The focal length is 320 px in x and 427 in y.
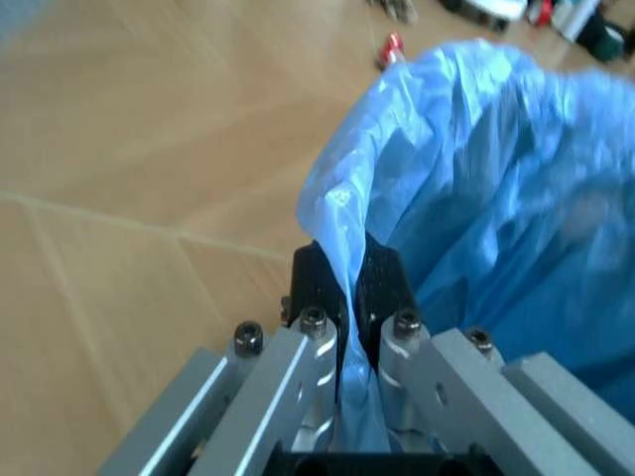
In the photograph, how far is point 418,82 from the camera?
145 millimetres

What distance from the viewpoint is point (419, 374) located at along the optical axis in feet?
0.27

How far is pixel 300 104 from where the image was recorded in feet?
2.46

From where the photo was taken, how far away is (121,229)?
47.3 cm

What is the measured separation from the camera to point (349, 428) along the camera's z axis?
10.6 centimetres

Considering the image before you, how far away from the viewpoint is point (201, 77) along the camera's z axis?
2.339 feet

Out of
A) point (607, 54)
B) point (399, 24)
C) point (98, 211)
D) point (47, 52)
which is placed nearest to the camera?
point (98, 211)

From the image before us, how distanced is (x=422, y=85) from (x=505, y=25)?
1650mm

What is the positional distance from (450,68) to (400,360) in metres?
0.12

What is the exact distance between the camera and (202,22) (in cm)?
84.0

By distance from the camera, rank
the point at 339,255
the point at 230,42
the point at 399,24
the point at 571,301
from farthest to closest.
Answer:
the point at 399,24 → the point at 230,42 → the point at 571,301 → the point at 339,255

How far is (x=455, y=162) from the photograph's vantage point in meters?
0.17

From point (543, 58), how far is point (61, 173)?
1.75 meters

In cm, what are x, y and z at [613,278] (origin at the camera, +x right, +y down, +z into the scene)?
(17.4, 1.8, 18.4)

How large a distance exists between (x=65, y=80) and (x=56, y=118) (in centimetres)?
9.1

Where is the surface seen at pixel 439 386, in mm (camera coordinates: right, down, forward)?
(30, 27, 78)

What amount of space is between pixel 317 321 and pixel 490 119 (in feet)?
0.44

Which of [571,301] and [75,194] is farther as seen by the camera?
[75,194]

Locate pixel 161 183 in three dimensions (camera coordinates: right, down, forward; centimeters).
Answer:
(-25.8, -6.8, 53.4)

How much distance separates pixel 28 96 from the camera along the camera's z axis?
22.07 inches

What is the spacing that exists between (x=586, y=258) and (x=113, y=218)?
1.808ft

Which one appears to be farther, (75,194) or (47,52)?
(47,52)

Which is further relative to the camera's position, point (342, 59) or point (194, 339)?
point (342, 59)
